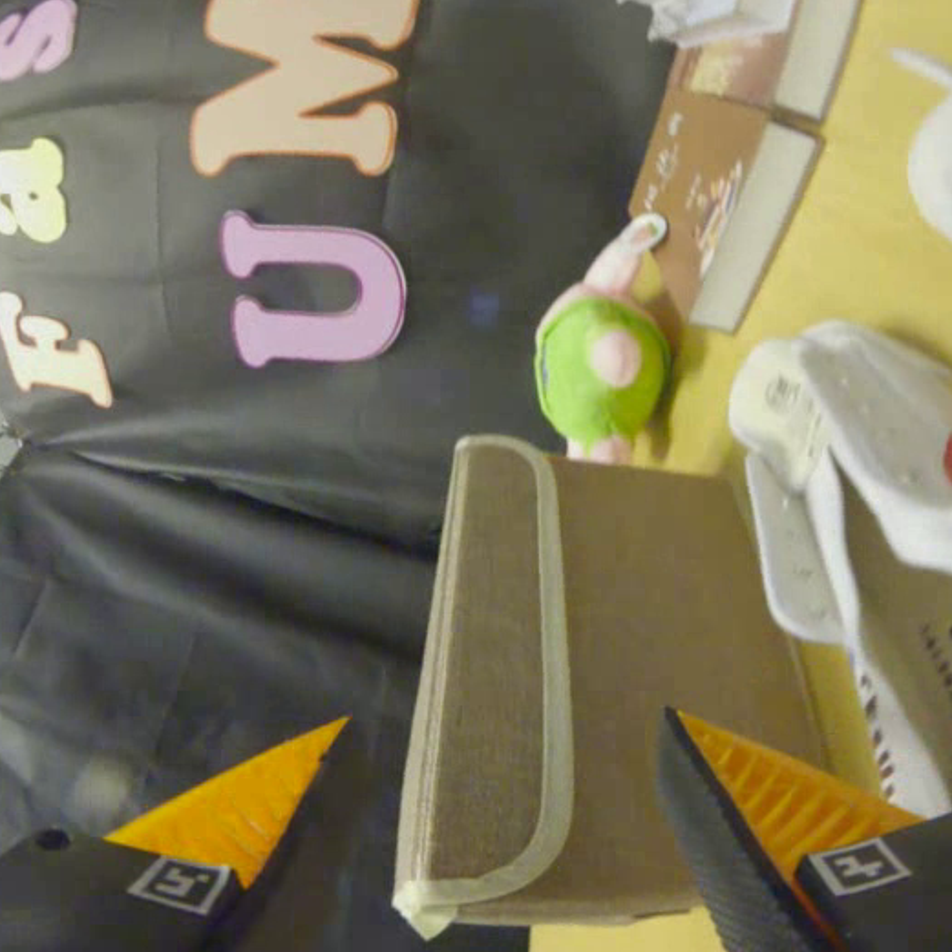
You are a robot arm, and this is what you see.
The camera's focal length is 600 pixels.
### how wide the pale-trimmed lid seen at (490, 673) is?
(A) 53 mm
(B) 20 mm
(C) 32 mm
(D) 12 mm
(A)

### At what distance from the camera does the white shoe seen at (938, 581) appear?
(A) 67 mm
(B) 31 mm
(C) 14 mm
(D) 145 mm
(D)

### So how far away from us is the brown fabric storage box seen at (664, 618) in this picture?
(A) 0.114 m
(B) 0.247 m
(B)

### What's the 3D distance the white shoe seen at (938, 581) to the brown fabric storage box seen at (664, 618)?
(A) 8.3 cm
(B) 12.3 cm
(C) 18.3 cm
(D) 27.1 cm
(B)

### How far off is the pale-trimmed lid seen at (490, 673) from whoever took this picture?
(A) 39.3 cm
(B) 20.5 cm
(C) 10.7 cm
(B)

